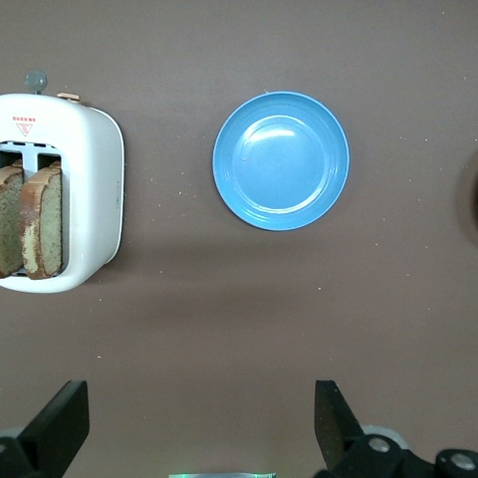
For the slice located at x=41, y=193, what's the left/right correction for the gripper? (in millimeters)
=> left: 165
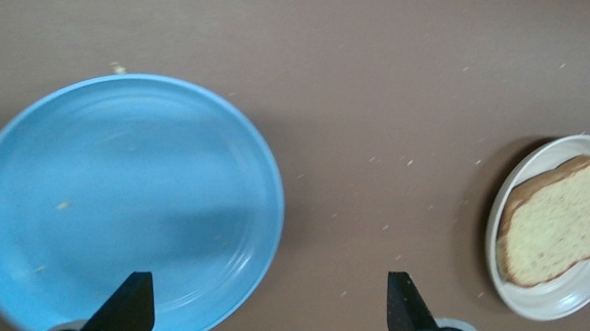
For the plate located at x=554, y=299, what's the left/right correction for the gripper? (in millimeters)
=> right: 288
